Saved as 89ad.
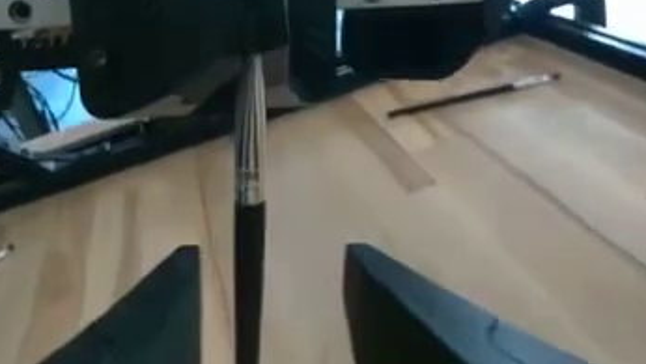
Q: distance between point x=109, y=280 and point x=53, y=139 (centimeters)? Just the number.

31.0

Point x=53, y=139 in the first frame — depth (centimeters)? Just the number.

66.5

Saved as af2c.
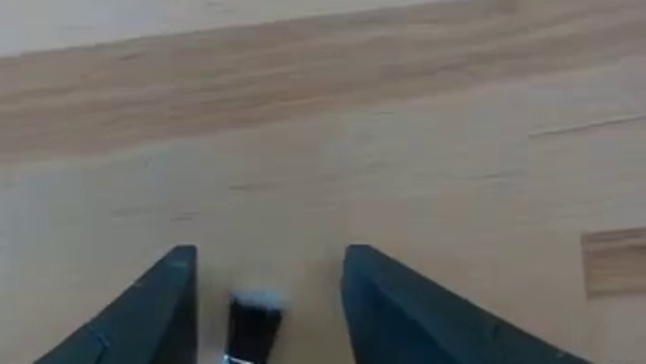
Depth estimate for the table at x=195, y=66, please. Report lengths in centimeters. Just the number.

11.1

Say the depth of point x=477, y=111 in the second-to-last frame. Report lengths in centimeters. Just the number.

51.9

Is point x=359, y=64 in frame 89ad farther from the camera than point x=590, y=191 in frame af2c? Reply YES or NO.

YES.

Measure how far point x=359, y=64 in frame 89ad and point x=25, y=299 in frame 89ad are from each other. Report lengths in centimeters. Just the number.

35.1

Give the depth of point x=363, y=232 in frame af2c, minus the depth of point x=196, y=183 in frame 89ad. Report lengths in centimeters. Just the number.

-40.9

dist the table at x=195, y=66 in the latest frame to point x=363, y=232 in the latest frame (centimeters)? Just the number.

4.4

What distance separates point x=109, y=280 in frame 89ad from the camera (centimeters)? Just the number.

42.6

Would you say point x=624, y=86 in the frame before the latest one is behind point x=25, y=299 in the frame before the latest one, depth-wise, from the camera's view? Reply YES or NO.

YES.

